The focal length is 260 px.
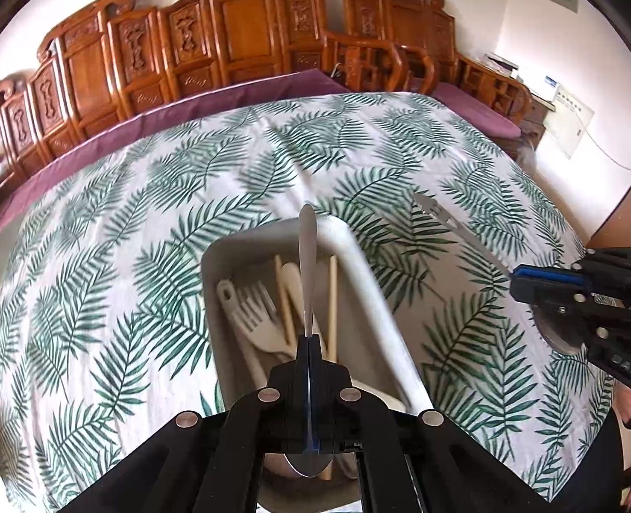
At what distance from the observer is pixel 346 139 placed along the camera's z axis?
39.4 cm

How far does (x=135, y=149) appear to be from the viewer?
0.39 metres

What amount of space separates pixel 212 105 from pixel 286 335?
2.809 ft

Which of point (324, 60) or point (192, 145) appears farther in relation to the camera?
point (324, 60)

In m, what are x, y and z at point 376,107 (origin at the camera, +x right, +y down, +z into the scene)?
(0.131, -0.320, 0.489)

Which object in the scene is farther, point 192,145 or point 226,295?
point 192,145

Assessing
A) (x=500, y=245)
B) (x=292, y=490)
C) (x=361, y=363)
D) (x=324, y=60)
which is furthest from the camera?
(x=324, y=60)

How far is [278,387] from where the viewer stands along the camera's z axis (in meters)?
0.09

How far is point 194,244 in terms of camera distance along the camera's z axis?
0.26 m

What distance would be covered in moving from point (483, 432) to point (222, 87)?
1.26 meters

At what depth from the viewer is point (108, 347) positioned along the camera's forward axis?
0.19m

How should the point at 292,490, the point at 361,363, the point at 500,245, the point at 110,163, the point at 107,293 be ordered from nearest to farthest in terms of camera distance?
the point at 292,490 → the point at 361,363 → the point at 107,293 → the point at 500,245 → the point at 110,163

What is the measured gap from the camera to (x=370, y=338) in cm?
21.0

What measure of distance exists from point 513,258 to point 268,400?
0.34m

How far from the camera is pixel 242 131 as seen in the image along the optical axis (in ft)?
1.33

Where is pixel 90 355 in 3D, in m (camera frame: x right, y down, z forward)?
(-0.231, 0.096, 0.180)

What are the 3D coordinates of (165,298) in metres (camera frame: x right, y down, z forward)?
(-0.146, 0.038, 0.225)

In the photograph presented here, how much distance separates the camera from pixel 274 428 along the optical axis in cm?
6.6

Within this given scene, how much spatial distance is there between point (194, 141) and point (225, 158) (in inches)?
3.93

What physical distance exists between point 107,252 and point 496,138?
4.149 feet

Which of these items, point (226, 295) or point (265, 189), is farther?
point (265, 189)

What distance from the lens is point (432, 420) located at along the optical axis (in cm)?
6.3

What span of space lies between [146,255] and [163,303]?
73mm
